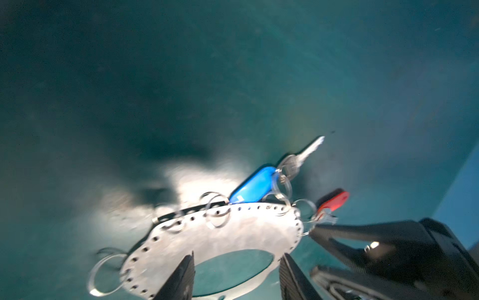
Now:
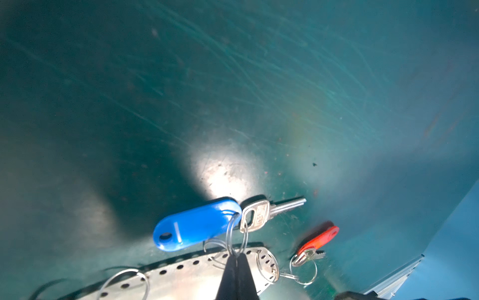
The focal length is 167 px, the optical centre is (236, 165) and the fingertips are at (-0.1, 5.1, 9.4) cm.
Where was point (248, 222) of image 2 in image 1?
[285, 174]
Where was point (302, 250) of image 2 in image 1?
[321, 209]
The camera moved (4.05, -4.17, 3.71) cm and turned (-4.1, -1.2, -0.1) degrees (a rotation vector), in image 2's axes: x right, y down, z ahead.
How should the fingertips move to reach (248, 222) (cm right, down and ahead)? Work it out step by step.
Match in image 1: (285, 174)
Lens distortion: small
Without the rotation = (285, 174) rotated by (4.1, 1.2, 0.1) degrees = (289, 162)
Shift in y = 162 - 222 = -60 px
Pixels from centre = 162 - 165 = -3 px
Depth = (focal length × move down - pixels from centre × move ahead) / shift = (167 × (-4.17) - (-3) × 3.71) / (-60) = (-696.39 - (-11.13)) / (-60) = -685.26 / (-60) = 11.4 cm
Right of the camera ≈ 0.9 cm
Down from the camera ≈ 3.6 cm
From the fingertips = (right, down, depth) - fingertips = (0.9, 3.6, 11.4) - (-0.1, 5.1, 9.4) = (1.0, -1.5, 2.0) cm
Between the fingers? no
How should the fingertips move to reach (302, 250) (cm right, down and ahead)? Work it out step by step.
Match in image 1: (321, 209)
Lens distortion: small
Without the rotation = (321, 209) rotated by (4.1, 1.2, 0.1) degrees = (324, 197)
Shift in y = 197 - 250 = -53 px
Pixels from centre = 197 - 165 = 32 px
Depth = (focal length × move down - pixels from centre × move ahead) / shift = (167 × (-4.17) - 32 × 3.71) / (-53) = (-696.39 - 118.72) / (-53) = -815.11 / (-53) = 15.4 cm
Right of the camera ≈ 6.2 cm
Down from the camera ≈ 7.2 cm
From the fingertips = (right, down, depth) - fingertips = (6.2, 7.2, 15.4) - (-0.1, 5.1, 9.4) = (6.3, 2.1, 6.0) cm
Between the fingers? no
